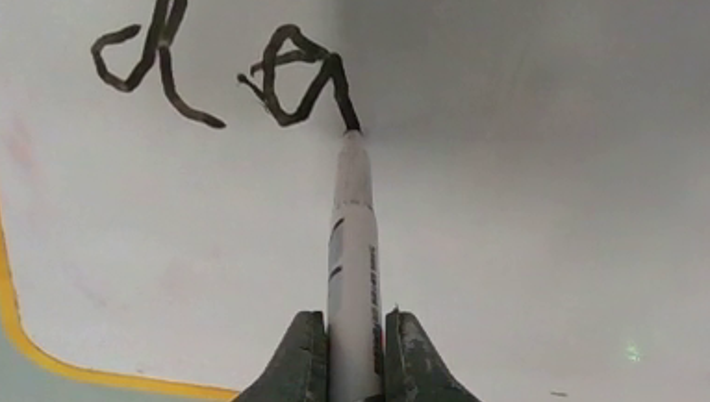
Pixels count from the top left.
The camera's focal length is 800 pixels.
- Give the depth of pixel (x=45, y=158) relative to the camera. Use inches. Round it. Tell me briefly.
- Close to 8 inches.
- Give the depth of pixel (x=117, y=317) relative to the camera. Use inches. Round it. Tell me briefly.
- Close to 9 inches.
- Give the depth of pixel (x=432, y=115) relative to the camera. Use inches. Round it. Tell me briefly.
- Close to 7 inches.
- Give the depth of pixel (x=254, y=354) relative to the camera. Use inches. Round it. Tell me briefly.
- Close to 10 inches.
